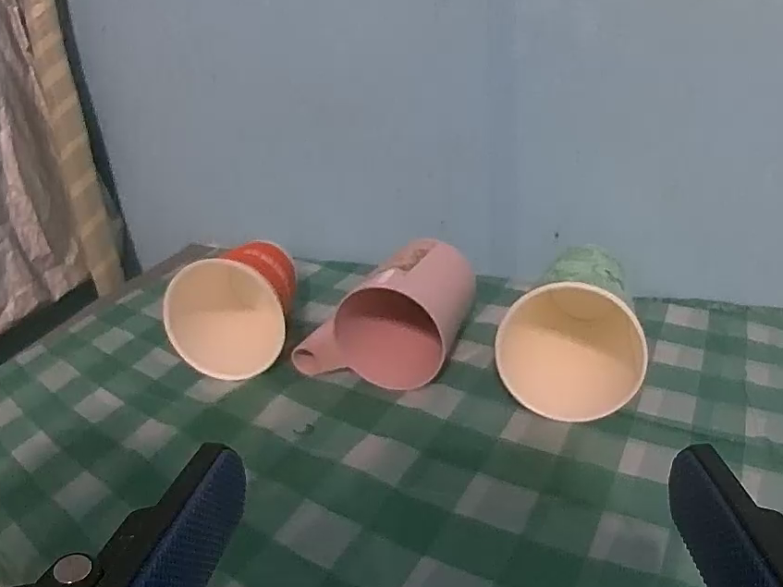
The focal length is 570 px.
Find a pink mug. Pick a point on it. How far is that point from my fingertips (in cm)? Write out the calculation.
Where the fingertips would meet: at (465, 458), depth ≈ 12.9 cm
Pink mug: at (391, 330), depth ≈ 38.8 cm
Forward = object depth − fingertip depth = 38.8 − 12.9 = 25.9 cm
Right of the fingertips ≈ -4.8 cm
Down from the fingertips ≈ -1.6 cm
Distance = √(forward² + right² + down²) = √(25.9² + (-4.8)² + (-1.6)²) = 26.4 cm
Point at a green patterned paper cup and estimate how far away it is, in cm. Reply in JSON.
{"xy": [571, 343], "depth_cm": 37.1}
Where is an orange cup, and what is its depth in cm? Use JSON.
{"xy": [227, 305], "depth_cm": 37.7}
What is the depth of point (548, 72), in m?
0.411
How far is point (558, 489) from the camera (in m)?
0.280
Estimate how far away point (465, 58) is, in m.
0.426
